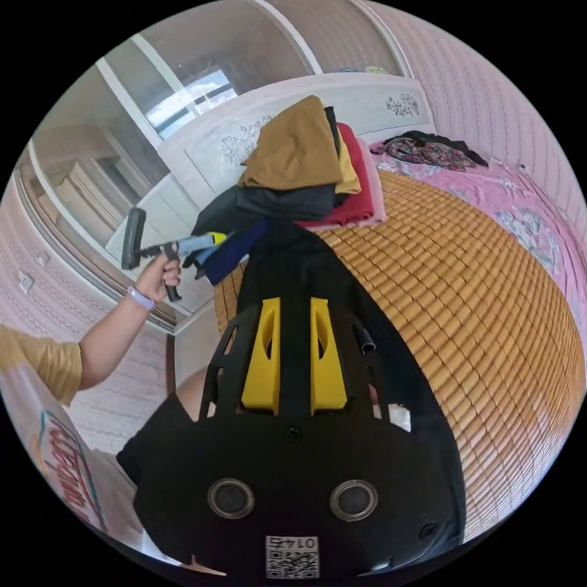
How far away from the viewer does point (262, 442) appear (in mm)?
41

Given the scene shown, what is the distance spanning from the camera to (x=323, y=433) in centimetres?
4.4

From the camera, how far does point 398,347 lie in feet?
0.67

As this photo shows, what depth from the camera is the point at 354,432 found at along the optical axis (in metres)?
0.04

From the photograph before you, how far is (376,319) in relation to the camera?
0.743 feet

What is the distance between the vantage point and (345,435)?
4.2 cm

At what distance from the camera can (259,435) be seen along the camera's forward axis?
43 millimetres

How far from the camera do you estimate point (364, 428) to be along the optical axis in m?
0.04

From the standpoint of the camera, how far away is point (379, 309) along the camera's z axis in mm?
232
